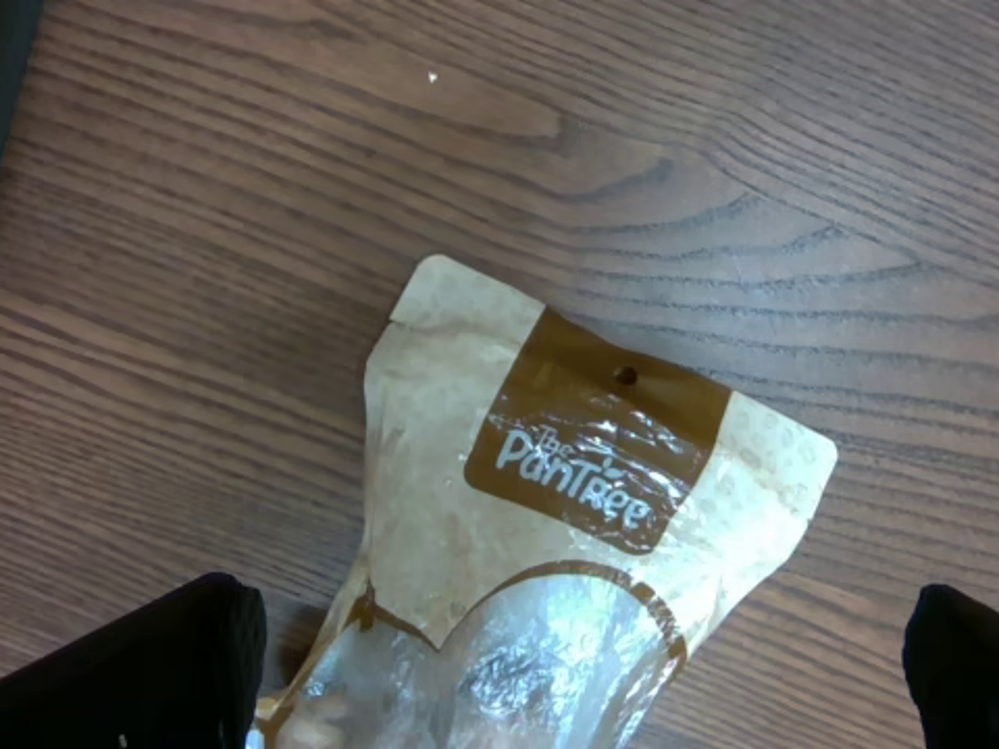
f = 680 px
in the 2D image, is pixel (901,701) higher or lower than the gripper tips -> lower
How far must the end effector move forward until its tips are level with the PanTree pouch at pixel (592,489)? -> 108 mm
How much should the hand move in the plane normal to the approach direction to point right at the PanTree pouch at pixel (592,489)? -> right: 4 mm and down: 56 mm
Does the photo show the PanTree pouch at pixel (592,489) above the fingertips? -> yes
